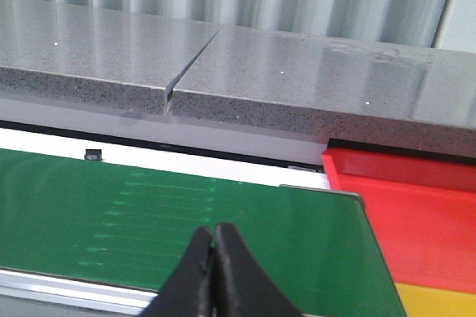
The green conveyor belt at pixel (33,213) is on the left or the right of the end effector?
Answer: left
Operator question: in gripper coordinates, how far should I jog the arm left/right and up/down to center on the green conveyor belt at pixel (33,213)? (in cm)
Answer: left by 14.0 / down by 8.4
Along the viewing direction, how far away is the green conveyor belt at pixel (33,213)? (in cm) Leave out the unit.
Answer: 30.8
